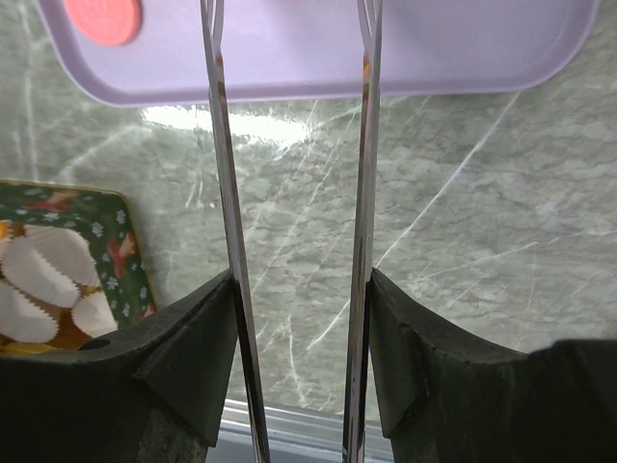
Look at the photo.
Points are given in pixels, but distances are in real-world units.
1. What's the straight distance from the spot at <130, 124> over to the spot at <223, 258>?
Approximately 12.6 centimeters
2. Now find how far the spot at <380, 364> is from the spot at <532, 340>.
Approximately 28.7 centimeters
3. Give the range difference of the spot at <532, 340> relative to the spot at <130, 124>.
Approximately 5.9 centimeters
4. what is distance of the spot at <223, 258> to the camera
Approximately 32.7 centimeters
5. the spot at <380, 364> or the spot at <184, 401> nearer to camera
The spot at <184, 401>
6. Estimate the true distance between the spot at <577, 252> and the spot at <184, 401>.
Approximately 29.5 centimeters
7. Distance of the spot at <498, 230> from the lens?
Approximately 27.6 centimeters
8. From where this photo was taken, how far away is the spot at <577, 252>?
Approximately 27.7 centimeters
